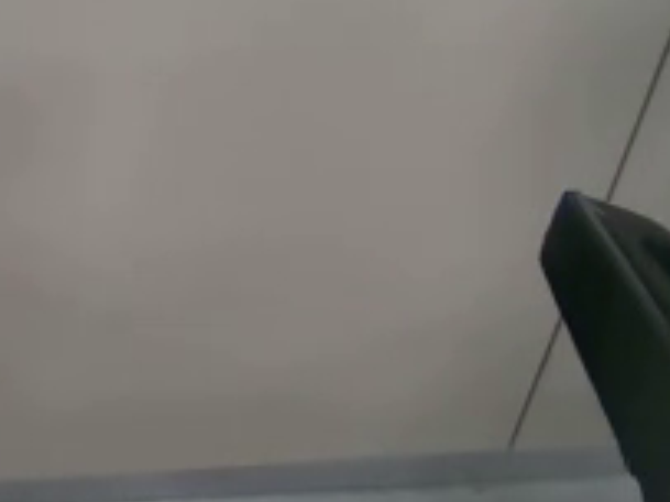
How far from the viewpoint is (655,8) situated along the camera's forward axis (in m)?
0.579

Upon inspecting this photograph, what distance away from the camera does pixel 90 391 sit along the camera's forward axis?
683 mm

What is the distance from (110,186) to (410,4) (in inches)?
6.92

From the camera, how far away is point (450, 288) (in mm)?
689

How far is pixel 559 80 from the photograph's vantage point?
596 millimetres

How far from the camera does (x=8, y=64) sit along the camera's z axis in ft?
1.632

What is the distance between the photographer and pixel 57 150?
0.541m

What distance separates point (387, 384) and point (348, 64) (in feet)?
0.855

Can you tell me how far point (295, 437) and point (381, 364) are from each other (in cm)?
9.1

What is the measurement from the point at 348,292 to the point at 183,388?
12.6 cm

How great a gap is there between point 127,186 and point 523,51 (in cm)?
21.1

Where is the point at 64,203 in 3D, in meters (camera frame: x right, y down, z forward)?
(-0.146, -0.027, 0.566)

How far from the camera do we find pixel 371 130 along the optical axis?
0.587m

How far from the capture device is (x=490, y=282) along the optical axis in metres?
0.686

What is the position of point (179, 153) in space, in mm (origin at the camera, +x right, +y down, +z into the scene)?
(-82, -51, 561)

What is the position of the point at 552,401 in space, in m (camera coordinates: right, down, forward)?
(0.145, 0.105, 0.796)

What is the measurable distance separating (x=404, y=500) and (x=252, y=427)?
0.171 meters

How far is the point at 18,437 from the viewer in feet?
2.295
